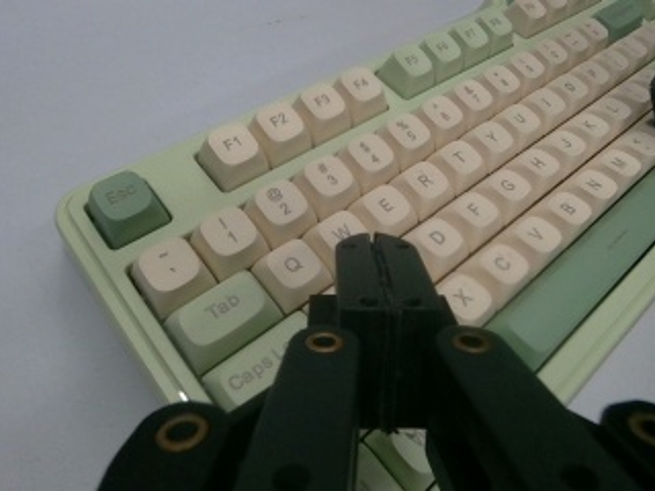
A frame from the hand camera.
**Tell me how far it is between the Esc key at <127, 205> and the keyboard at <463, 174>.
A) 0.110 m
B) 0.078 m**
A

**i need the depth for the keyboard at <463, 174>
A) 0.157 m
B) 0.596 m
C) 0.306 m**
A

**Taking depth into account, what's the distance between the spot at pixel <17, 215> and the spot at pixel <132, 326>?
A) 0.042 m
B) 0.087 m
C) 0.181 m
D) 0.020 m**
B

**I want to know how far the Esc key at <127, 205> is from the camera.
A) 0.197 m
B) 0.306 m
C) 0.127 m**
C

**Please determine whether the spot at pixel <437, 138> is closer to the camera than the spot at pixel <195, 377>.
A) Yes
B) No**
B

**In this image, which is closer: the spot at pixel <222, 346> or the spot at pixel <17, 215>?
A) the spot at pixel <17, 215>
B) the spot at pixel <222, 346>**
B

